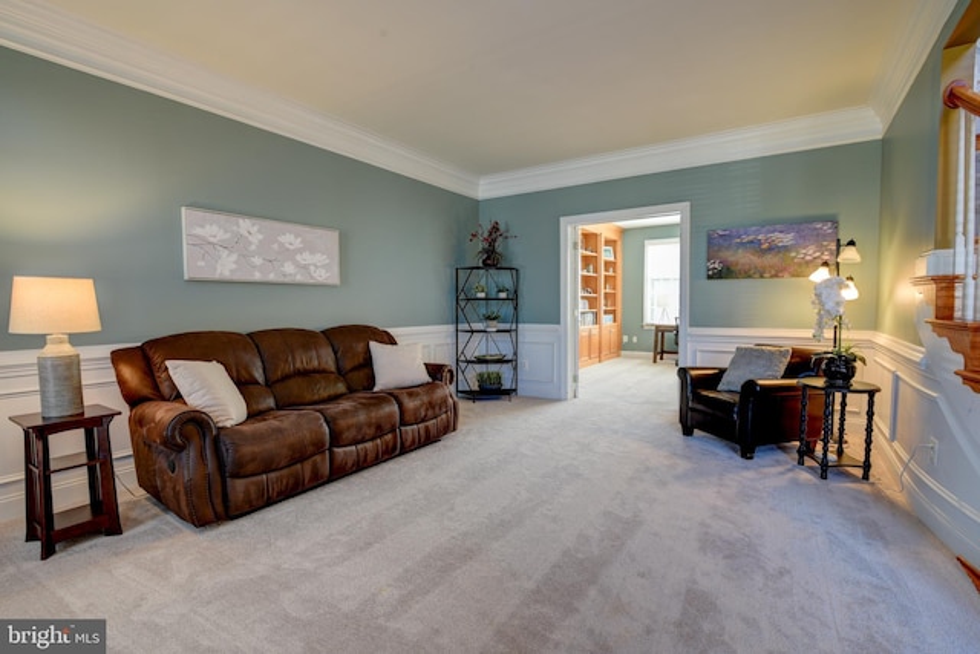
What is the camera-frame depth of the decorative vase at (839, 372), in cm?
310.4
